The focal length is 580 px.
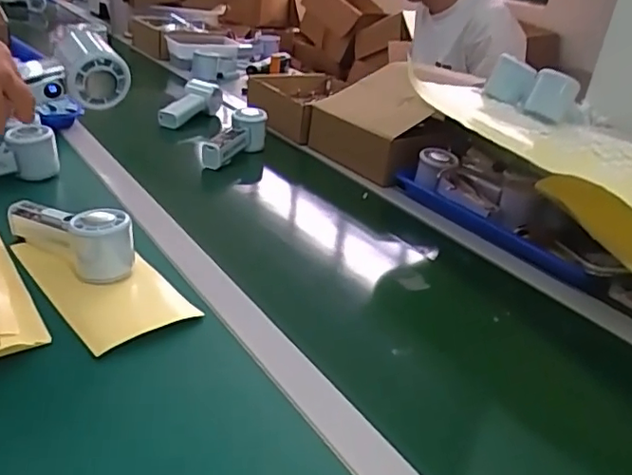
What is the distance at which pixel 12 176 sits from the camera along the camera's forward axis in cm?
74.4

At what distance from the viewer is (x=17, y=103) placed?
1.599 feet

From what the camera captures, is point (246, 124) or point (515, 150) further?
point (246, 124)

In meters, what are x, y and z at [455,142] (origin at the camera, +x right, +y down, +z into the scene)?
(0.217, -0.148, 0.895)

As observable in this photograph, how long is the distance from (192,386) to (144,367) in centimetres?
4.5

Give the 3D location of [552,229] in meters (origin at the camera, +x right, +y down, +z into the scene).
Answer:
(0.314, -0.011, 0.765)

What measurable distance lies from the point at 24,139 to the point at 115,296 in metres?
0.30

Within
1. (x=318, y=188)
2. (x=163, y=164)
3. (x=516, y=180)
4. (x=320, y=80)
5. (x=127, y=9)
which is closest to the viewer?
(x=516, y=180)

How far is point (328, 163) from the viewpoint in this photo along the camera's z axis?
93.1 centimetres

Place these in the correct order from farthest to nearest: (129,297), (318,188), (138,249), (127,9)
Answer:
(127,9)
(318,188)
(138,249)
(129,297)

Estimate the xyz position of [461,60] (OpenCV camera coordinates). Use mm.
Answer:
(366, -445, 1453)

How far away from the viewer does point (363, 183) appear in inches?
34.01

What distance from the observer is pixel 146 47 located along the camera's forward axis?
1452 millimetres

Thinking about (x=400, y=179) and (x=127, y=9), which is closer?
(x=400, y=179)

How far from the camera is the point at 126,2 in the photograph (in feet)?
5.06

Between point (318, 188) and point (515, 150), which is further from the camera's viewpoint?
point (318, 188)

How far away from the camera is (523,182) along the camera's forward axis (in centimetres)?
76.6

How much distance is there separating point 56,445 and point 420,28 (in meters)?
1.38

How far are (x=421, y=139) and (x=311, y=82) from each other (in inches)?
13.75

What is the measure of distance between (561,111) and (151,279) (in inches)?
23.79

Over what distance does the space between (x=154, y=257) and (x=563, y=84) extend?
58.2 centimetres

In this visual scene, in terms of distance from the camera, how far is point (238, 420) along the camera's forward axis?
0.45 m

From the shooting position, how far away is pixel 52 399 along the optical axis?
0.45 m
